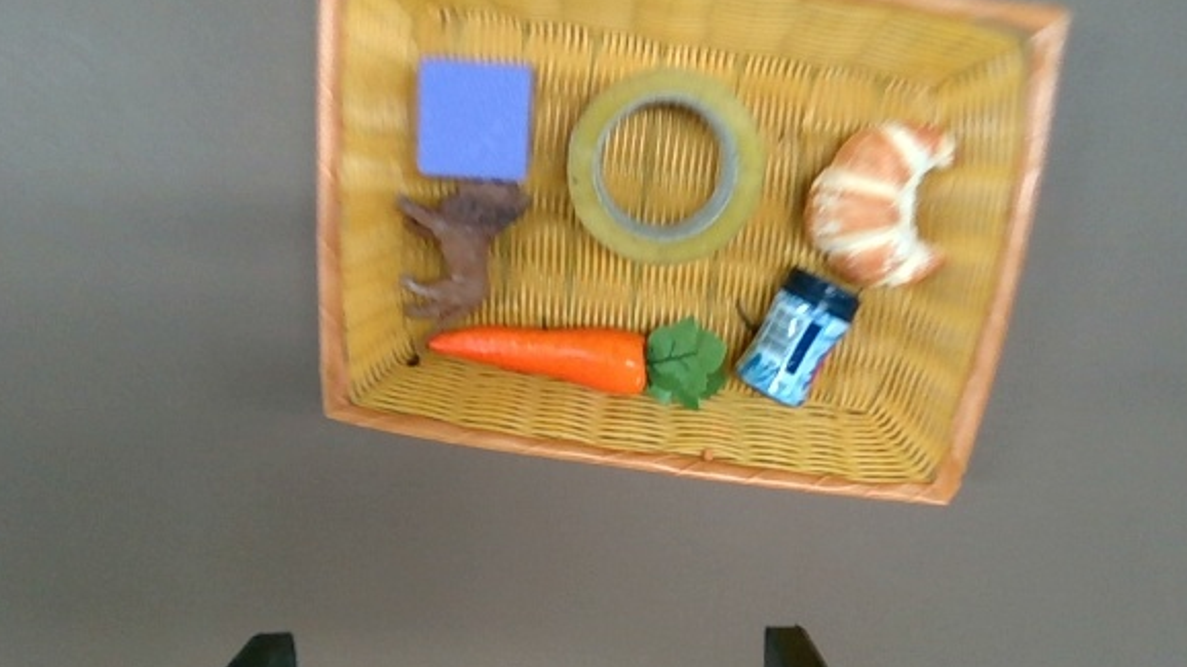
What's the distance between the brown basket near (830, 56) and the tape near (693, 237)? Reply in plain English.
Best guess: 131 millimetres.
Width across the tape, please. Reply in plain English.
Best guess: 113 millimetres.
